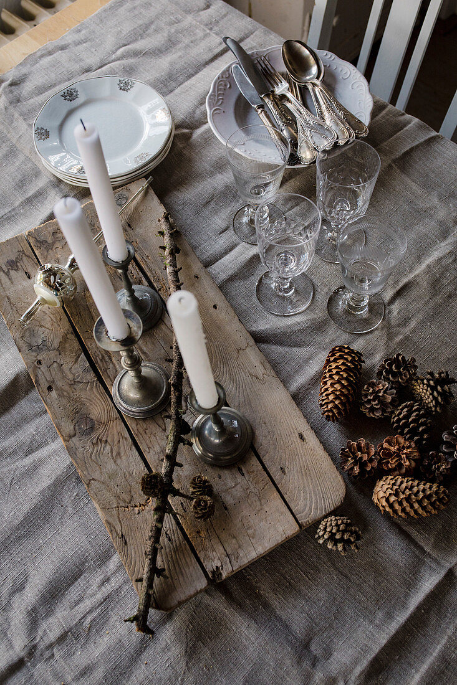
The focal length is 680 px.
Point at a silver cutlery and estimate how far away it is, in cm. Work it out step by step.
Position in the image: (264, 91)
Edges: (226, 36), (297, 146)
Apparent size = √((297 − 226)² + (146 − 36)²) = 131 px
Physical size ≈ 17.4 cm
Distance from the camera = focal length × physical size / apparent size = 680 × 17.4 / 131 = 90.3 cm
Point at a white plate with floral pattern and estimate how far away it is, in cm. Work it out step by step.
Position in the image: (244, 115)
Edges: (207, 104), (366, 82)
Apparent size = √((366 − 207)² + (104 − 82)²) = 161 px
Physical size ≈ 21.9 cm
Distance from the camera = focal length × physical size / apparent size = 680 × 21.9 / 161 = 92.5 cm
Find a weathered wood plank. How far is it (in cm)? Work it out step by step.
Position in the image: (233, 485)
Edges: (55, 222), (258, 556)
Apparent size = √((258 − 55)² + (556 − 222)²) = 391 px
Physical size ≈ 38.2 cm
Distance from the camera = focal length × physical size / apparent size = 680 × 38.2 / 391 = 66.4 cm
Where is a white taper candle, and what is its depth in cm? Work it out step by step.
Position in the image: (91, 264)
Edges: (62, 198), (123, 338)
Apparent size = √((123 − 62)² + (338 − 198)²) = 153 px
Physical size ≈ 12.4 cm
Distance from the camera = focal length × physical size / apparent size = 680 × 12.4 / 153 = 55.1 cm
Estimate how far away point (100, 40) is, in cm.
107.4
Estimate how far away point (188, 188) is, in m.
0.908
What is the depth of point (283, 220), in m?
0.828
